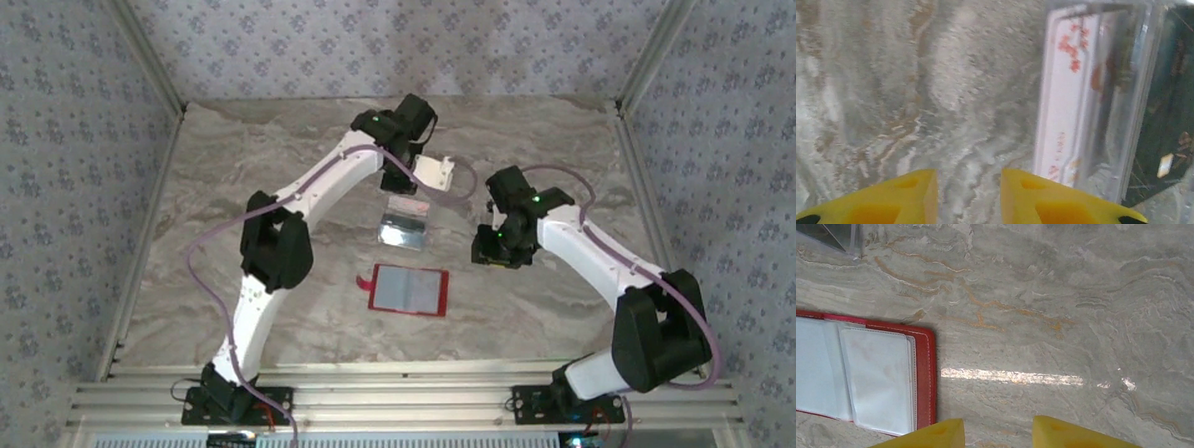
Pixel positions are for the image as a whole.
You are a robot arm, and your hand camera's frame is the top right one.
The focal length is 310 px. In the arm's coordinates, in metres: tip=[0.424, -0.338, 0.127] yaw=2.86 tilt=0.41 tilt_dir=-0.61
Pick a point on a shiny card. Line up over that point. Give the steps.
Shiny card: at (1173, 94)
Where the gripper would land: (1034, 78)
Gap right in the image ≈ 0.063 m
Gap up in the image ≈ 0.013 m (as if seen from straight overhead; perspective puts the point's pixel below the landing spot)
Image right, in the arm's axes = (cos(yaw), sin(yaw)) = (cos(2.86), sin(2.86)) = (-0.961, 0.278)
Image up, in the arm's axes = (-sin(yaw), cos(yaw)) = (-0.278, -0.961)
Move = gap right · image right + gap up · image up = 0.063 · (-0.961, 0.278) + 0.013 · (-0.278, -0.961) = (-0.064, 0.005) m
Goal = tip + move = (0.424, -0.338) + (-0.064, 0.005) = (0.360, -0.333) m
Length of the move = √((-0.064)² + 0.005²) = 0.064 m
Already lined up (within 0.02 m)? 0.064 ≥ 0.02, so no
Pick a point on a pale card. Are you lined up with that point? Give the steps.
Pale card: at (1070, 102)
Where the gripper would land: (1034, 78)
Gap right in the image ≈ 0.023 m
Gap up in the image ≈ 0.010 m (as if seen from straight overhead; perspective puts the point's pixel below the landing spot)
Image right, in the arm's axes = (cos(yaw), sin(yaw)) = (cos(2.86), sin(2.86)) = (-0.961, 0.278)
Image up, in the arm's axes = (-sin(yaw), cos(yaw)) = (-0.278, -0.961)
Move = gap right · image right + gap up · image up = 0.023 · (-0.961, 0.278) + 0.010 · (-0.278, -0.961) = (-0.025, -0.003) m
Goal = tip + move = (0.424, -0.338) + (-0.025, -0.003) = (0.399, -0.341) m
Length of the move = √((-0.025)² + (-0.003)²) = 0.025 m
Lined up (within 0.02 m)? 0.025 ≥ 0.02, so no
